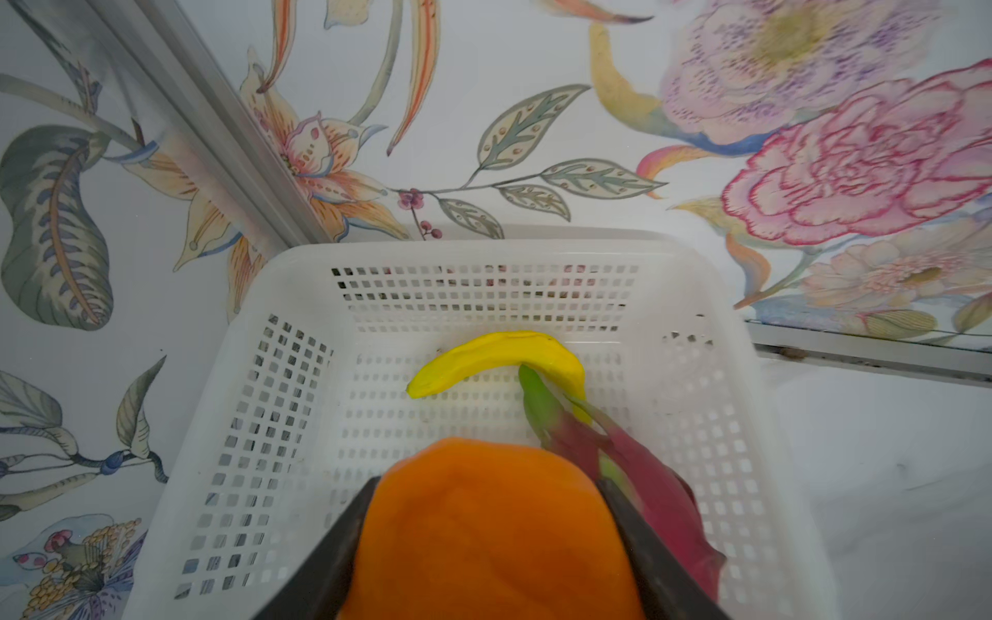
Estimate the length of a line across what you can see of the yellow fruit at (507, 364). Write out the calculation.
True size ≈ 13.1 cm
Opposite edges: (427, 364), (581, 364)
Size in pixels = 581 − 427 = 154 px
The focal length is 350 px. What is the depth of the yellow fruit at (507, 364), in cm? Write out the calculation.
Distance from the camera = focal length × true size / size in pixels = 350 × 13.1 / 154 = 29.8 cm
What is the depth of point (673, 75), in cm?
19.9
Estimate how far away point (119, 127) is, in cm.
21.5
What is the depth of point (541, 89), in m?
0.217
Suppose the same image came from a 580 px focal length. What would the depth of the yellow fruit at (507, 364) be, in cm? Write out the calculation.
Distance from the camera = focal length × true size / size in pixels = 580 × 13.1 / 154 = 49.3 cm
